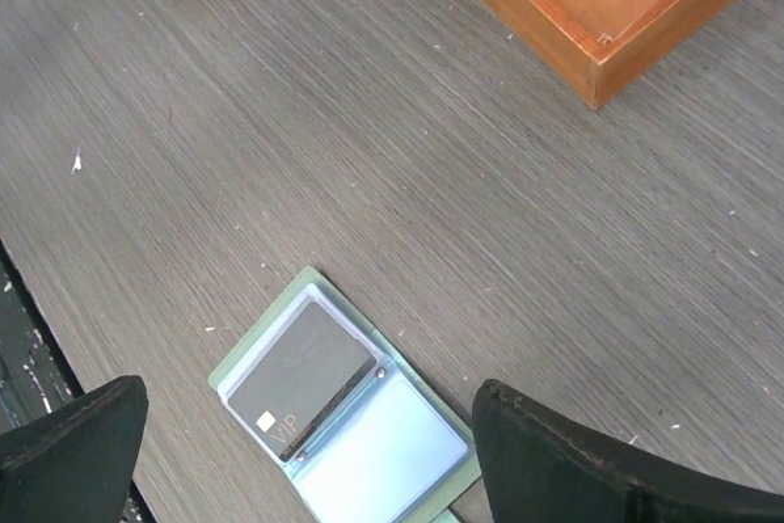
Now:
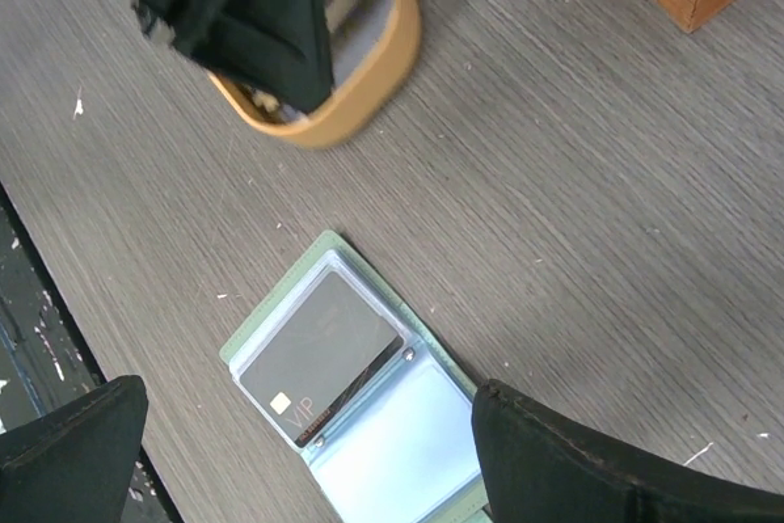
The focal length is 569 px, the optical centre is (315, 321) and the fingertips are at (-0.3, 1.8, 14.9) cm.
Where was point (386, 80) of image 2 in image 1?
[356, 143]
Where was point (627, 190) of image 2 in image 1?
[556, 230]
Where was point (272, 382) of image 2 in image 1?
[257, 402]
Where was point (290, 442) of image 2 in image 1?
[274, 457]
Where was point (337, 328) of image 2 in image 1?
[317, 351]
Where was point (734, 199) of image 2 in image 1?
[639, 237]
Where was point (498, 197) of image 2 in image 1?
[453, 237]
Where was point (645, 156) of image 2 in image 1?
[569, 203]
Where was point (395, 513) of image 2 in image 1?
[371, 515]
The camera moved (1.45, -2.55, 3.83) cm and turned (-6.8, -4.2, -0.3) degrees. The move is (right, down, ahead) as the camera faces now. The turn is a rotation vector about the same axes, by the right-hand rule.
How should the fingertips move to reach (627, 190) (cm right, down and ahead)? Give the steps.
In image 1: (556, 230)
Lens distortion: small
Without the rotation = (556, 230) rotated by (6.8, 4.2, 0.3) degrees = (615, 156)
Disparity in y = 156 - 190 = -34 px
Pixels from centre = 156 - 321 = -165 px
Depth = (focal length * move down - pixels from centre * move ahead) / disparity = (569 * (-2.55) - (-165) * 3.83) / (-34) = (-1450.95 - (-631.95)) / (-34) = -819 / (-34) = 24.1 cm
Right of the camera = (x - centre x) * depth / focal length = (627 - 315) * 24.1 / 569 = 13.2 cm
Down from the camera = (y - centre y) * depth / focal length = (190 - 321) * 24.1 / 569 = -5.5 cm
From the fingertips = (right, down, depth) - fingertips = (13.2, -5.5, 24.1) - (-0.3, 1.8, 14.9) = (13.5, -7.3, 9.2) cm
Between the fingers? no
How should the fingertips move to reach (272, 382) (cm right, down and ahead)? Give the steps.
In image 1: (257, 402)
Lens distortion: small
Without the rotation = (257, 402) rotated by (6.8, 4.2, 0.3) degrees = (299, 333)
Disparity in y = 333 - 382 = -49 px
Pixels from centre = 333 - 321 = 12 px
Depth = (focal length * move down - pixels from centre * move ahead) / disparity = (569 * (-2.55) - 12 * 3.83) / (-49) = (-1450.95 - 45.96) / (-49) = -1496.91 / (-49) = 30.5 cm
Right of the camera = (x - centre x) * depth / focal length = (272 - 315) * 30.5 / 569 = -2.3 cm
Down from the camera = (y - centre y) * depth / focal length = (382 - 321) * 30.5 / 569 = 3.3 cm
From the fingertips = (right, down, depth) - fingertips = (-2.3, 3.3, 30.5) - (-0.3, 1.8, 14.9) = (-2.0, 1.5, 15.6) cm
Between the fingers? no
